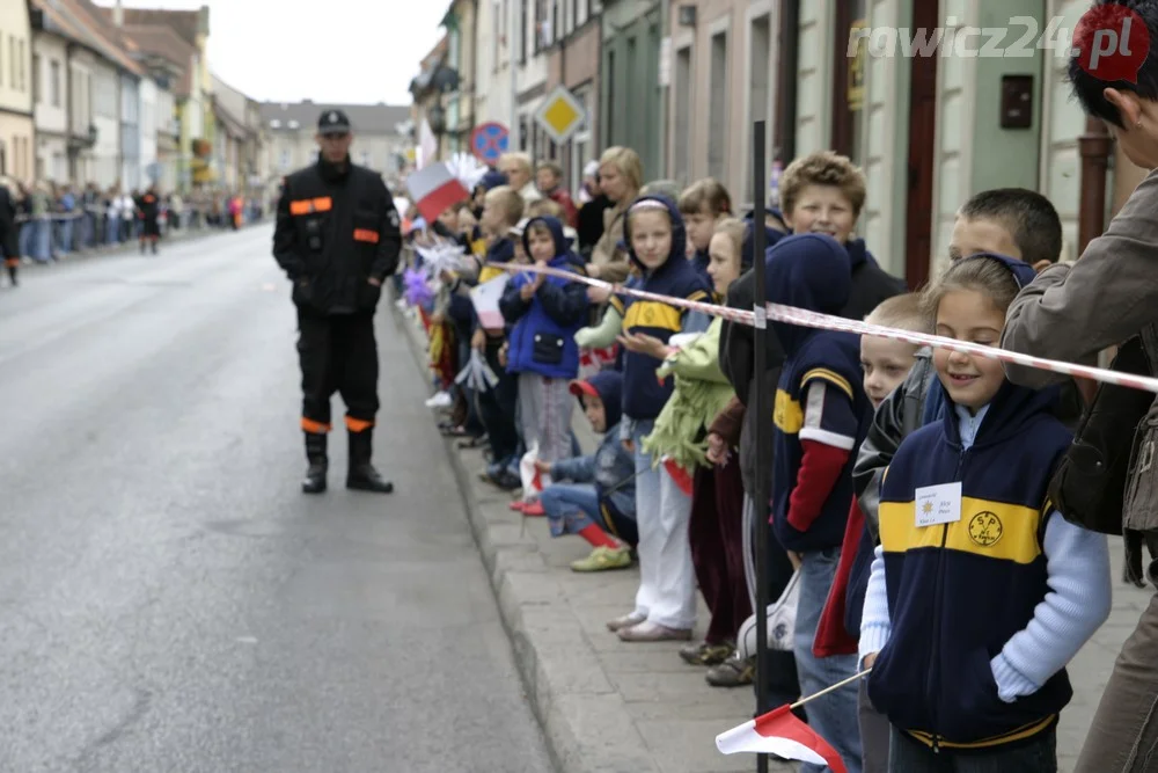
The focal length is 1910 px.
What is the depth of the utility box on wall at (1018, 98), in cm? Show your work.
Edges: (1017, 74), (1015, 130)
Physical size ≈ 34.0 cm
Size in pixels = √((1017 − 1015)² + (130 − 74)²) = 56 px
Depth = focal length × physical size ÷ size in pixels = 1910 × 34.0 ÷ 56 = 1159.6 cm
